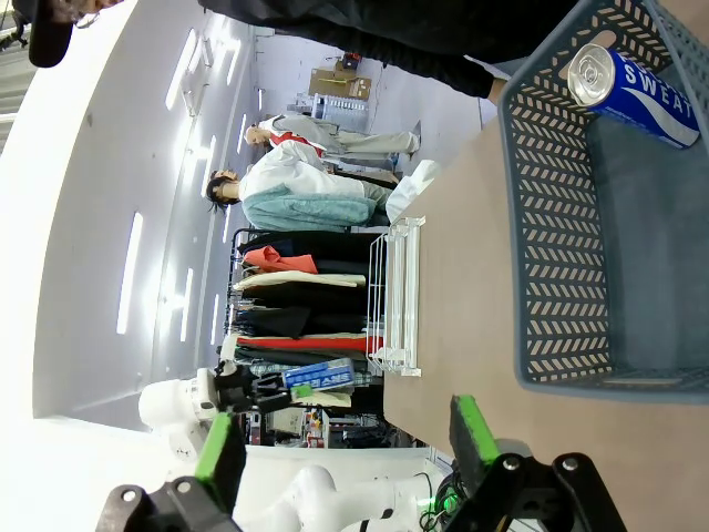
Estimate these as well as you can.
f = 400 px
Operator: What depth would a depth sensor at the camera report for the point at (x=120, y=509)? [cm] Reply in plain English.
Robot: 7.8 centimeters, roughly.
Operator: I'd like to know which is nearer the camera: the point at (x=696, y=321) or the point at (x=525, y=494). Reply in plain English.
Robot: Looks like the point at (x=525, y=494).
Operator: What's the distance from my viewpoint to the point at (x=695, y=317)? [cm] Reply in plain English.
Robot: Estimated at 26.9 centimeters.
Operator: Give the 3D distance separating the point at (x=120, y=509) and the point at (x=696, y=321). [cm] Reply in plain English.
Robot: That's roughly 41.9 centimeters.
